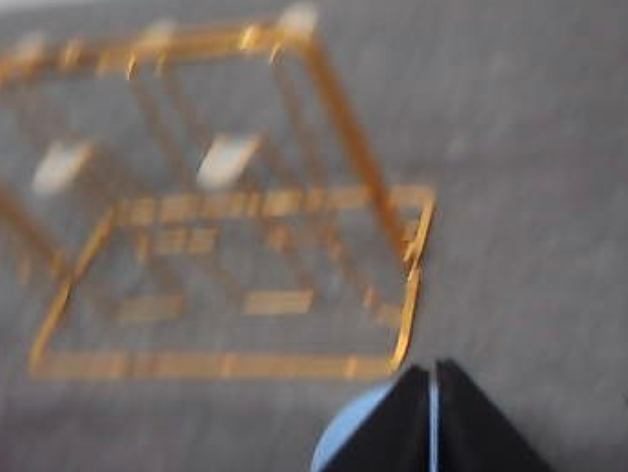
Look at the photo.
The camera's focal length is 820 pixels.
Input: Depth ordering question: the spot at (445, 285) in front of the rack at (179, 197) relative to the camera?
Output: yes
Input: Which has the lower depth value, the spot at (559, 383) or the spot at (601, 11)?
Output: The spot at (559, 383) is closer.
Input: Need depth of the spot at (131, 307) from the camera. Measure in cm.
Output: Close to 51.9 centimetres.
